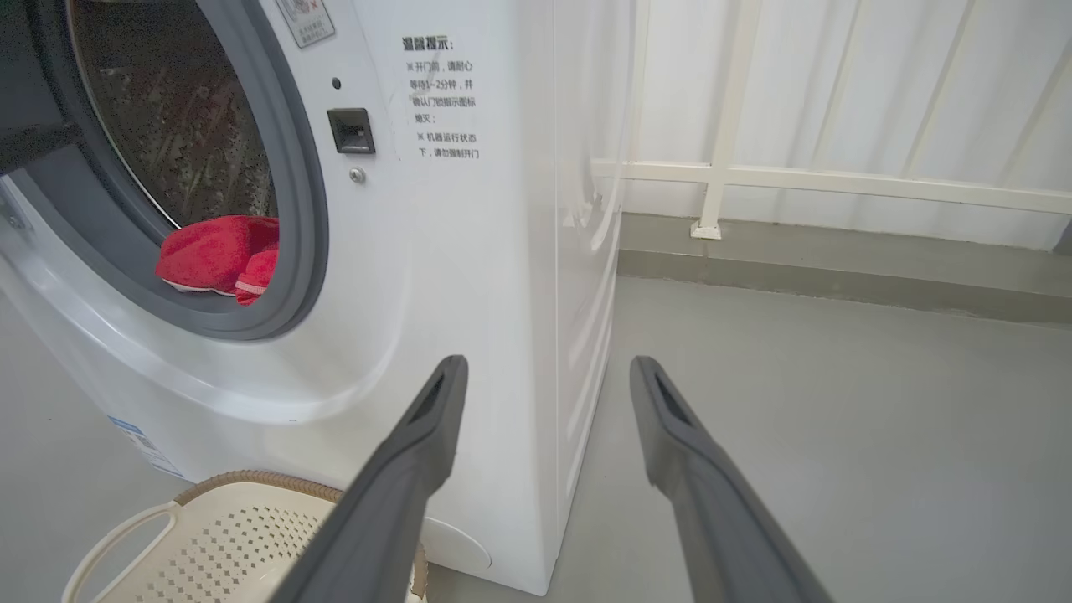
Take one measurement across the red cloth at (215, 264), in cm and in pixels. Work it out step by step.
True span ~ 7.0 cm
Edge pixels: (213, 291), (220, 217)
Span in pixels = sqrt((220 - 213)**2 + (291 - 217)**2) = 74 px
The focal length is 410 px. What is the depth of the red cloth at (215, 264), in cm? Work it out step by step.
Distance = focal length * true span / span in pixels = 410 * 7.0 / 74 = 38.8 cm
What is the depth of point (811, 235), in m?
1.069
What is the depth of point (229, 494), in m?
0.435
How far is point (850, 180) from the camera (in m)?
0.931
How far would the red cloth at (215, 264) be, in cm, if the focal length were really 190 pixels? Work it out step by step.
Distance = focal length * true span / span in pixels = 190 * 7.0 / 74 = 18.0 cm
